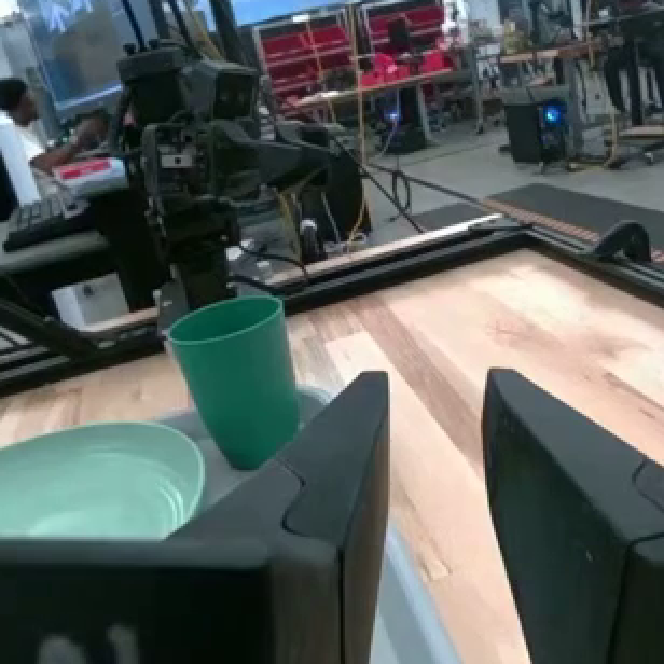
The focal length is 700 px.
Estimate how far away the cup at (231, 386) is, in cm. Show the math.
Real size ≈ 6.9 cm
Endpoints: (193, 399), (291, 367)
Size in pixels = √((291 - 193)² + (399 - 367)²) = 103 px
Distance from the camera = focal length · real size / size in pixels = 700 · 6.9 / 103 = 46.9 cm
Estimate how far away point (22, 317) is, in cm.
75.0
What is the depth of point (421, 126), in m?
6.088
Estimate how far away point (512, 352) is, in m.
0.589
